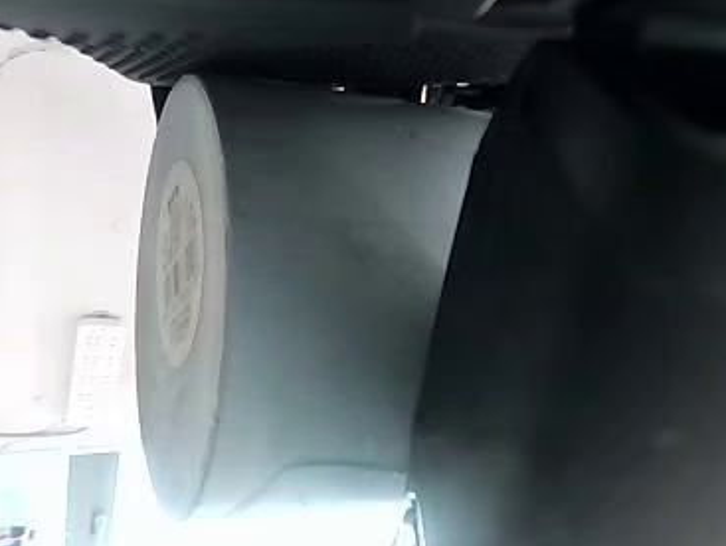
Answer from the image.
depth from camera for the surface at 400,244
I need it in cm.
7.6 cm
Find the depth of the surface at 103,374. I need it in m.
0.980 m
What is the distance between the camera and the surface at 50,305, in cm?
89.4 cm
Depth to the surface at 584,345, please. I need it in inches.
2.1 in
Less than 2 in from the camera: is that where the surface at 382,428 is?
No
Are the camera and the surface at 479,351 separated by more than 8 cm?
No
